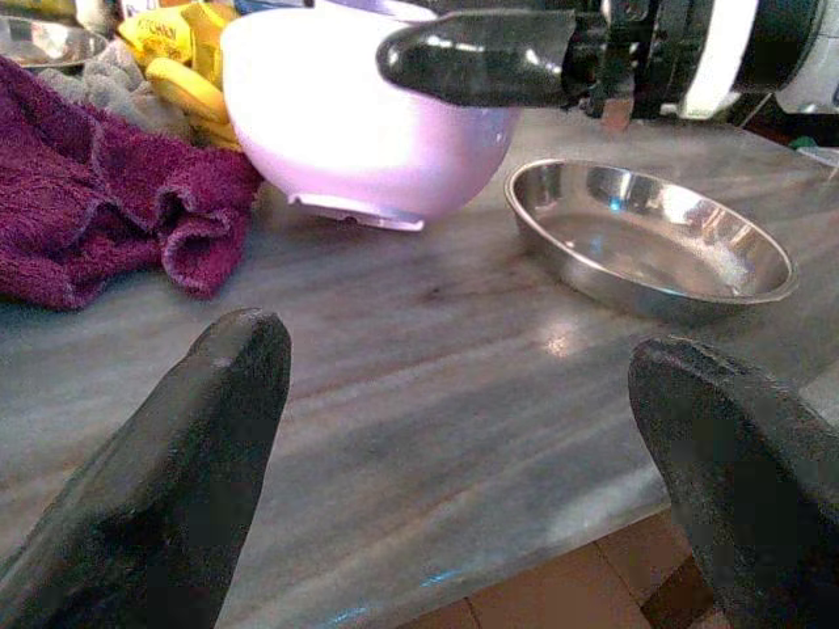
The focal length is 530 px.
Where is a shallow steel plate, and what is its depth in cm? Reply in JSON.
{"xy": [648, 235], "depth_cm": 33.9}
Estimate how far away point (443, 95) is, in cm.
17.6
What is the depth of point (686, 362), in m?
0.087
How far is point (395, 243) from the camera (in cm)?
28.4
